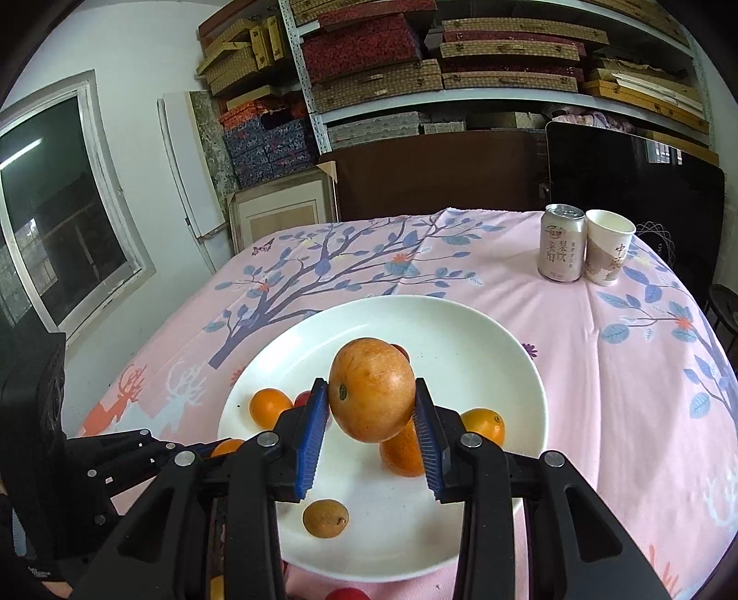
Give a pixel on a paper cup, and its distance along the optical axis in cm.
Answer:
[607,247], 24.7 cm

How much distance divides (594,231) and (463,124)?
0.921 meters

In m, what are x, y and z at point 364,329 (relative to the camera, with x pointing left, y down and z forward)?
(0.007, 0.015, 0.292)

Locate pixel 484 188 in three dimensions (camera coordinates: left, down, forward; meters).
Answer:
(-0.433, -0.484, 0.948)

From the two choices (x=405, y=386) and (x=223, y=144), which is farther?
(x=223, y=144)

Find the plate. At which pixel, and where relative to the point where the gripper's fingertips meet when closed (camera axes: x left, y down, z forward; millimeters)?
[508, 351], offset (-110, -7, 83)

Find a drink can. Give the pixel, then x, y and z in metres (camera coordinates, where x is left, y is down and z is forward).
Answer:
(561, 249), at (-0.231, -0.079, 0.284)

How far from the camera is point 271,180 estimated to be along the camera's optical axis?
1.189m

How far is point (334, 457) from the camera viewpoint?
0.198 metres

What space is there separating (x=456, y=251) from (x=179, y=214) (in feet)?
4.435

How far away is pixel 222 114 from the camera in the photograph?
3.758 ft

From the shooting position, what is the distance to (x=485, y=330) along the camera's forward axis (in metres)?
0.236

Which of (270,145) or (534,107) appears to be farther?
(270,145)

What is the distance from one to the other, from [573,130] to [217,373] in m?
1.162

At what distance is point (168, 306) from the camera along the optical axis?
3.675 ft

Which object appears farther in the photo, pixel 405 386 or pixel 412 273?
pixel 412 273

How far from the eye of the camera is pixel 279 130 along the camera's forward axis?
1.138m

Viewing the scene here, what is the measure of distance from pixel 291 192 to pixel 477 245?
103.0 centimetres

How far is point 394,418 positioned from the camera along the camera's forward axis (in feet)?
0.335

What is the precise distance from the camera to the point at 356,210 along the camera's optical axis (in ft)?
3.844
